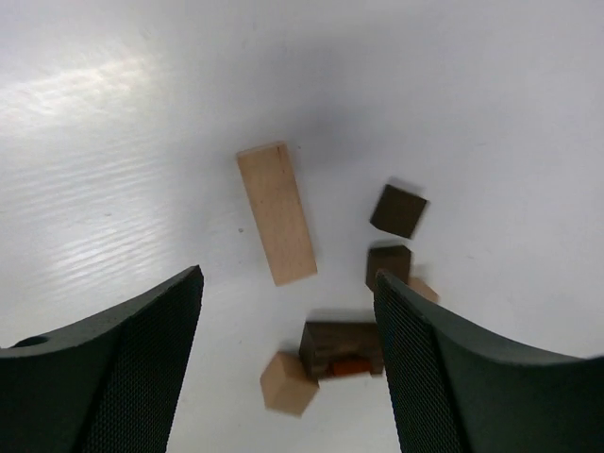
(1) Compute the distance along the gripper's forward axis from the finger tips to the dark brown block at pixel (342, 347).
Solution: 0.7 in
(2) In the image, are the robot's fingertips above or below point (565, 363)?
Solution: above
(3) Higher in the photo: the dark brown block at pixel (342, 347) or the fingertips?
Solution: the fingertips
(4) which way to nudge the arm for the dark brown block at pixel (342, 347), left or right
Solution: right
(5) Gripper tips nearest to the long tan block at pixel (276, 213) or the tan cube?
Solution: the long tan block
